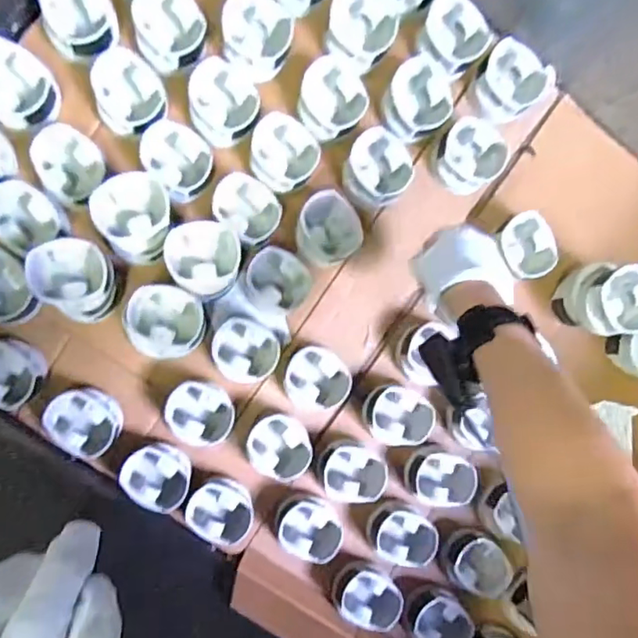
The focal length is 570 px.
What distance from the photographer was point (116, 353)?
65.4cm

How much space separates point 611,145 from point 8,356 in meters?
0.77

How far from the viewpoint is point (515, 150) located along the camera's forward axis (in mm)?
768

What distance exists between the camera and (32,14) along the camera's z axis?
2.209 feet

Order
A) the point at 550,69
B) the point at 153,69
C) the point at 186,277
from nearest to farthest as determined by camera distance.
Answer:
the point at 186,277 → the point at 153,69 → the point at 550,69

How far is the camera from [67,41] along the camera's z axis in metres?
0.65

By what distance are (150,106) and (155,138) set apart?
0.121ft

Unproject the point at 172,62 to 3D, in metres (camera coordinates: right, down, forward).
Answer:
(-0.166, -0.274, 0.678)

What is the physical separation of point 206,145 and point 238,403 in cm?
29.4

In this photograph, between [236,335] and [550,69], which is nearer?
[236,335]

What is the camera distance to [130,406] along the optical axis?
659 millimetres

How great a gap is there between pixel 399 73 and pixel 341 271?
233mm

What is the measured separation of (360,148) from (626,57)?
317 millimetres

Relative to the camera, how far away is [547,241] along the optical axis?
714 millimetres

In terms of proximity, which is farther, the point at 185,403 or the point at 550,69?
the point at 550,69

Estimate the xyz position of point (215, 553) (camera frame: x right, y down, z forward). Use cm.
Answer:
(-12.8, 29.0, 64.6)

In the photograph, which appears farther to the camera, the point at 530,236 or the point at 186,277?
the point at 530,236

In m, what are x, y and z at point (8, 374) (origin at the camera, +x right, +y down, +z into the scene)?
(-0.350, 0.068, 0.619)

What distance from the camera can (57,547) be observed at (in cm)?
24.2

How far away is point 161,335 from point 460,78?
463mm

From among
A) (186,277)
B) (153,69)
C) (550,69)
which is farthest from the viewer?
(550,69)

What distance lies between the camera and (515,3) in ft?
2.45

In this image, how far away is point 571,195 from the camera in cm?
79.6
